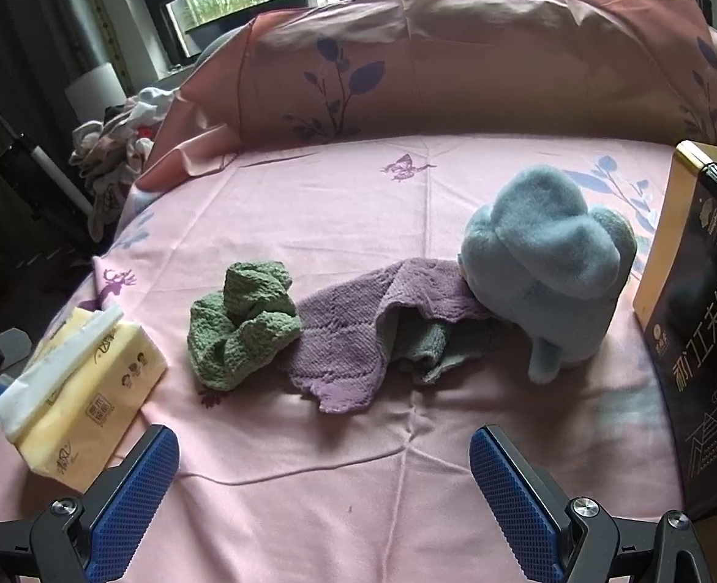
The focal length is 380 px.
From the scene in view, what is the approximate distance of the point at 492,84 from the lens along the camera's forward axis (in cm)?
40.9

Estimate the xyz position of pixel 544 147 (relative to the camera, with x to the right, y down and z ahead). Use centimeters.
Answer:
(21.2, -16.5, 36.9)

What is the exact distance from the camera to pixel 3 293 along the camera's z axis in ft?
4.329

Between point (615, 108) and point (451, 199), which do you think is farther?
point (615, 108)

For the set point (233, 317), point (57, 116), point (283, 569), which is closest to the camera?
point (283, 569)

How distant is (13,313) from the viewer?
1156 millimetres

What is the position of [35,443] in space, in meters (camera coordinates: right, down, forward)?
(-0.185, 0.084, 0.145)

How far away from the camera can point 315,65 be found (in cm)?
45.8

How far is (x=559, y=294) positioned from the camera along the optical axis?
5.86 inches

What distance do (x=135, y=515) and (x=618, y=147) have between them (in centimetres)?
52.2

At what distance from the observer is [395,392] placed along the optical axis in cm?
19.4

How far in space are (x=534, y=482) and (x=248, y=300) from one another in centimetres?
18.5

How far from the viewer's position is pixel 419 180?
351 mm

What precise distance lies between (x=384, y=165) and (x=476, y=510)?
0.337 m

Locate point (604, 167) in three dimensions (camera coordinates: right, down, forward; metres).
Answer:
(0.262, -0.135, 0.323)

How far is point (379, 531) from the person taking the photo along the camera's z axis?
0.144m

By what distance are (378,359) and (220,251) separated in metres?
0.205

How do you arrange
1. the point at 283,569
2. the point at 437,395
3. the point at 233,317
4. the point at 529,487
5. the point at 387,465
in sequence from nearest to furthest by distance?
the point at 529,487 < the point at 283,569 < the point at 387,465 < the point at 437,395 < the point at 233,317

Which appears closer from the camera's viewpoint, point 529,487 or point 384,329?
point 529,487

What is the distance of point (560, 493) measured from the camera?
74 mm

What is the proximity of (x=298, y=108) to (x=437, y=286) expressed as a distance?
1.347 feet

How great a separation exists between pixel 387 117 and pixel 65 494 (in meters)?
0.536

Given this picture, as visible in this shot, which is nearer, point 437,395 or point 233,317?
point 437,395
